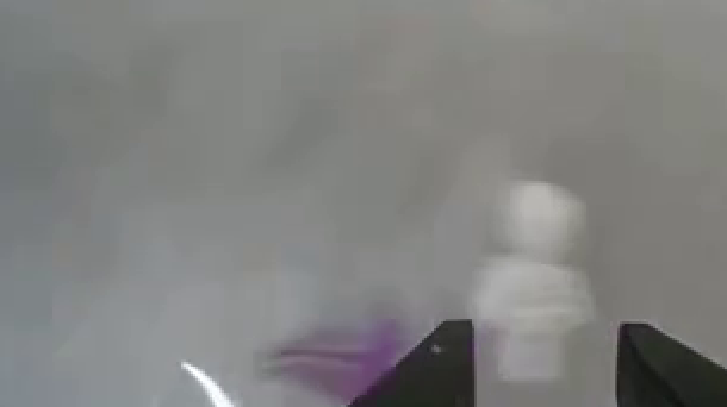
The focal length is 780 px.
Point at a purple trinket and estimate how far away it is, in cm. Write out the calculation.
Pixel: (339, 358)
Opposite edges: (290, 383), (404, 335)
Span in the image = √((404 − 290)² + (383 − 335)²) = 124 px
True span ≈ 2.2 cm
Depth = focal length × true span / span in the image = 780 × 2.2 / 124 = 13.8 cm
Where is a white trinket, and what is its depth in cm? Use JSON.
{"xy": [535, 289], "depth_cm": 14.8}
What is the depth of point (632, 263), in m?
0.152
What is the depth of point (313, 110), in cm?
12.6
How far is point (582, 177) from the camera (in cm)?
14.3
